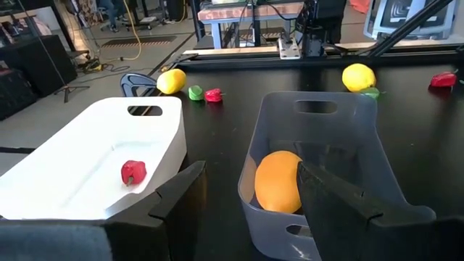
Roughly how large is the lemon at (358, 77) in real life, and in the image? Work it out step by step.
Actual size ≈ 5.4 cm
Edge pixels: (354, 63), (362, 89)
Size in pixels = sqrt((362 - 354)^2 + (89 - 63)^2) = 27 px
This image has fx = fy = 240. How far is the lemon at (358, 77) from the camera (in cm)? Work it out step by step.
Depth = focal length * actual size / size in pixels = 240 * 5.4 / 27 = 48.0 cm
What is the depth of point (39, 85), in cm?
267.4
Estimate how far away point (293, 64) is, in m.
0.596
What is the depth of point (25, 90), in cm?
257.9
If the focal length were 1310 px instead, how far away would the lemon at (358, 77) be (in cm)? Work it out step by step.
Depth = focal length * actual size / size in pixels = 1310 * 5.4 / 27 = 262.0 cm
